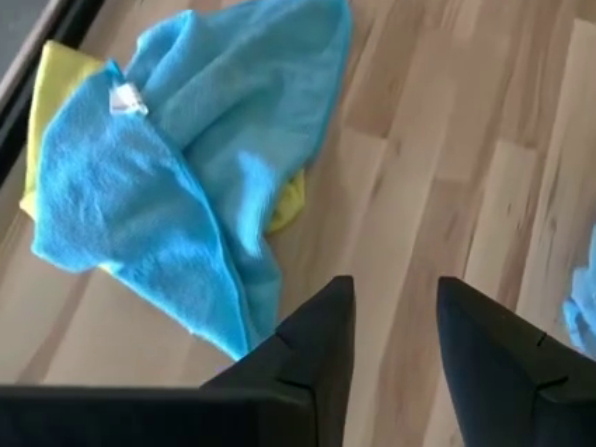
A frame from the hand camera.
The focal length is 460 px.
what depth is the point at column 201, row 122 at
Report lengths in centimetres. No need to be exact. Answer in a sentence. The distance between the lens and the point at column 201, row 122 is 34cm.
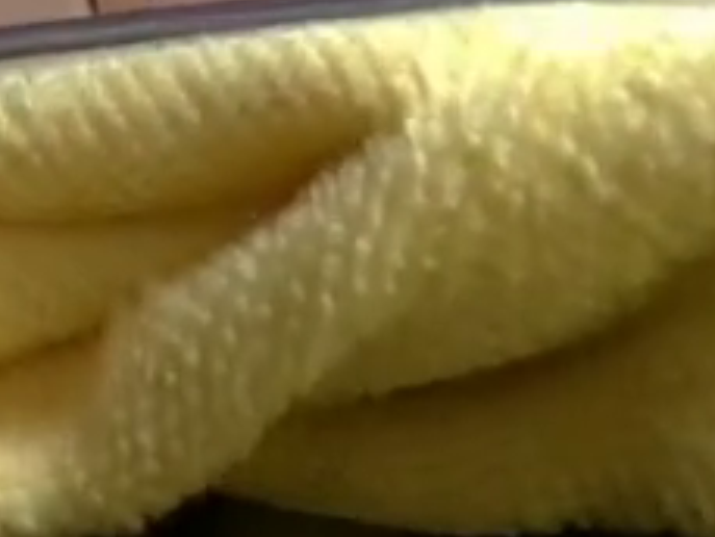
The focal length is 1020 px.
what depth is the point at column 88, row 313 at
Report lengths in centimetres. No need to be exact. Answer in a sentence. The distance between the lens and the point at column 88, row 313 is 7cm.
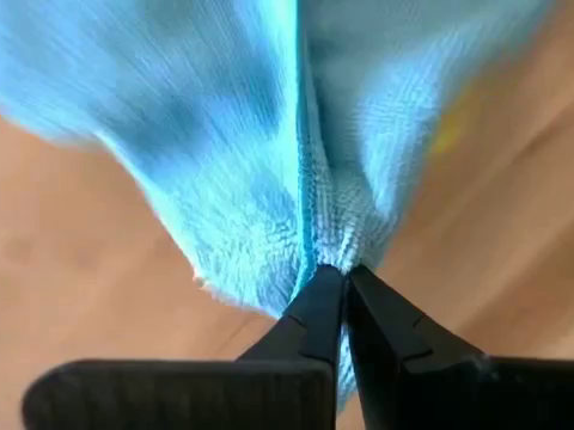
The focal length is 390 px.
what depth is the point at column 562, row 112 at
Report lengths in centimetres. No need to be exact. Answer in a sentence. The distance between the lens and the point at column 562, row 112 is 15cm.
